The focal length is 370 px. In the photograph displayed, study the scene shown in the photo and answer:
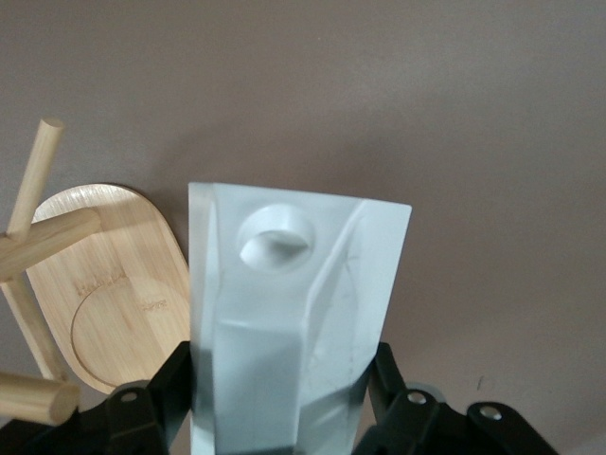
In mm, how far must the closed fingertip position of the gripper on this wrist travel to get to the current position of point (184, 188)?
241

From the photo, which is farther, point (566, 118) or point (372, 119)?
point (566, 118)

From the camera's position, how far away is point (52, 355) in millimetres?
200

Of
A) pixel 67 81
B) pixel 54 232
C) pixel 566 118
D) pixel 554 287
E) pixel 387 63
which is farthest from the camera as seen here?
pixel 554 287

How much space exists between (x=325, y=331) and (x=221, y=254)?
1.57 inches

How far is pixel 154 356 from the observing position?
0.367 meters

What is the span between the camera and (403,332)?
0.437 metres

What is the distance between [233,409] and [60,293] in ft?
1.029

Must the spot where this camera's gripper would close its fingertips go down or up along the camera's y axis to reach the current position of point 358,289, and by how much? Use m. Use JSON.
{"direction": "up", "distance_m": 0.044}

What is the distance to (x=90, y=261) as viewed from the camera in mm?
337

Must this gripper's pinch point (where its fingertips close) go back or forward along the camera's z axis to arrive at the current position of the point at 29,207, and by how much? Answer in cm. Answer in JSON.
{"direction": "forward", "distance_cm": 3.1}

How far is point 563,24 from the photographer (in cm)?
41.2

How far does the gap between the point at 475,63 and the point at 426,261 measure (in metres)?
0.224

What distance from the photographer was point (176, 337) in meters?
0.368

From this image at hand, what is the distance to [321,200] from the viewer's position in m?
0.114

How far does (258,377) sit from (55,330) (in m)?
0.335

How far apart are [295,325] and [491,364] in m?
0.477

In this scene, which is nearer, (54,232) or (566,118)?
(54,232)

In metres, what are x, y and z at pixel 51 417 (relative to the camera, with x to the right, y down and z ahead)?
(-0.062, 0.045, 0.089)

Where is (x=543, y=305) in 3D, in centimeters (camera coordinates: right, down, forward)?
(31.1, 9.7, 47.7)

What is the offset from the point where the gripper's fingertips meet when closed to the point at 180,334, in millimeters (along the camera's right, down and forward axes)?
(-116, 41, 204)

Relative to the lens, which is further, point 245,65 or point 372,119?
point 372,119

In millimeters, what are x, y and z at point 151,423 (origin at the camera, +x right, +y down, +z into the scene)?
(-40, 50, 94)

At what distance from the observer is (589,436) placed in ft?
1.772

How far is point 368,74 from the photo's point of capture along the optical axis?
1.226 ft

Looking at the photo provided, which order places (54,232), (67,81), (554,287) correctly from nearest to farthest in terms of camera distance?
(54,232) → (67,81) → (554,287)

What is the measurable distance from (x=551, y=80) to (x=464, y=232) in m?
0.202
